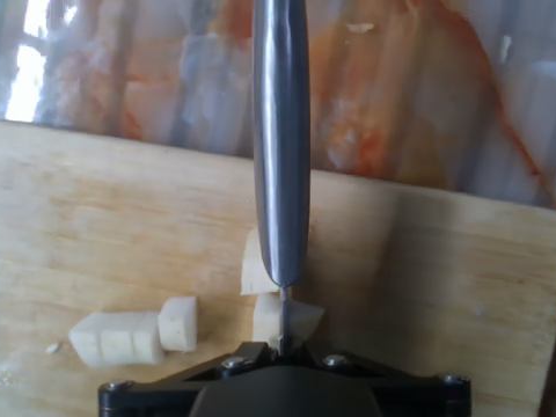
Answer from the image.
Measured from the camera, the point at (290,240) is 0.16 metres away.
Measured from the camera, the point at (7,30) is 0.31 metres away.
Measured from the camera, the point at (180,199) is 0.28 metres away.
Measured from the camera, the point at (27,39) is 0.31 metres away.
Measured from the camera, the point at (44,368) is 0.31 metres away.
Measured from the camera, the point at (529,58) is 0.26 metres away.
